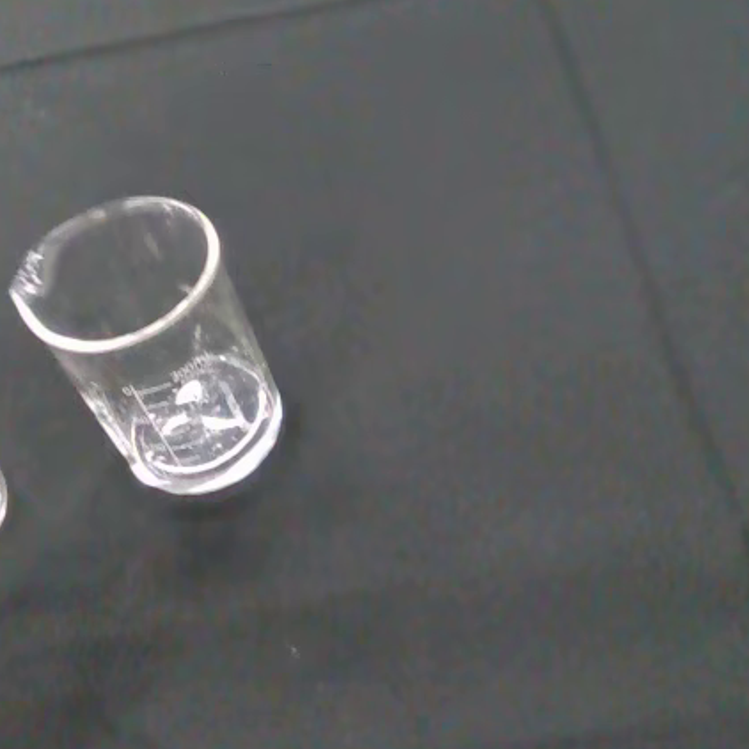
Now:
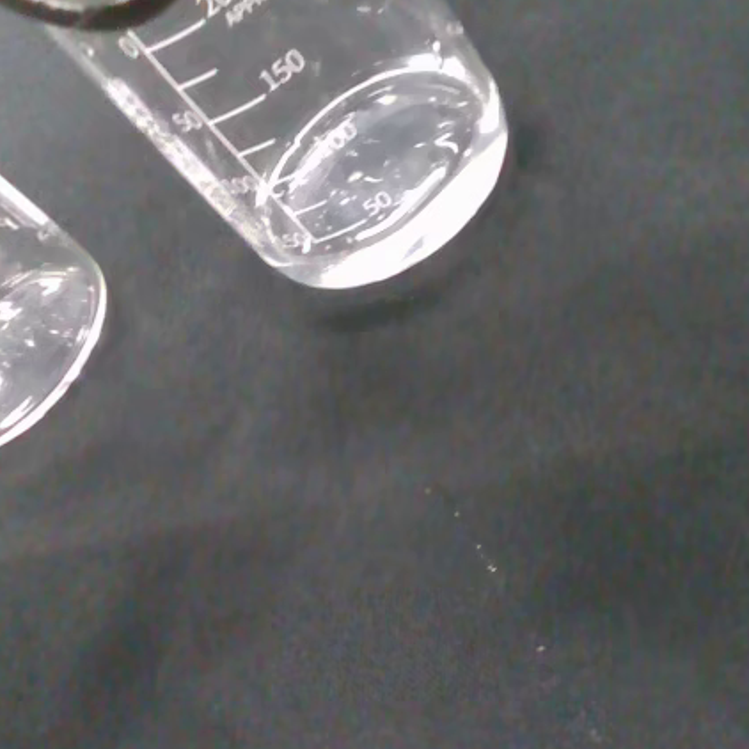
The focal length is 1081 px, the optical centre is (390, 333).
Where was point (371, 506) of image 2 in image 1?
[222, 621]
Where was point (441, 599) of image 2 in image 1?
[267, 668]
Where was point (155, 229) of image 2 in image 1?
[33, 438]
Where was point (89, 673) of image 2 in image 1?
[50, 723]
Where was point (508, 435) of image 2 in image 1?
[295, 583]
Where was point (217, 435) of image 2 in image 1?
[113, 581]
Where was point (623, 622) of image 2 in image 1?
[359, 672]
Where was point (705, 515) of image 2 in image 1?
[393, 622]
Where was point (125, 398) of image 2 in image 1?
[36, 555]
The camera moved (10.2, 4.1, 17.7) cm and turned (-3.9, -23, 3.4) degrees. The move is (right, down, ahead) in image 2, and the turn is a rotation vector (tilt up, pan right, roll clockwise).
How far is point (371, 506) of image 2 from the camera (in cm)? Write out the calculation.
Match in image 1: (222, 621)
Lens distortion: small
With the camera's turn undone = (222, 621) rotated by (3.9, 23, -3.4) degrees = (678, 544)
Disparity in x = 678 - 371 = 307 px
Pixels from centre = 678 - 390 = 288 px
Depth = (focal length * move right - pixels from centre * move ahead) / disparity = (1081 * 10.2 - 288 * 17.7) / 307 = (11026.2 - 5097.6) / 307 = 5928.6 / 307 = 19.3 cm
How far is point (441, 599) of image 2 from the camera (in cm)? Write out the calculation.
Match in image 1: (267, 668)
Lens distortion: small
With the camera's turn undone = (267, 668) rotated by (3.9, 23, -3.4) degrees = (727, 593)
Disparity in x = 727 - 441 = 286 px
Pixels from centre = 727 - 390 = 337 px
Depth = (focal length * move right - pixels from centre * move ahead) / disparity = (1081 * 10.2 - 337 * 17.7) / 286 = (11026.2 - 5964.9) / 286 = 5061.3 / 286 = 17.7 cm
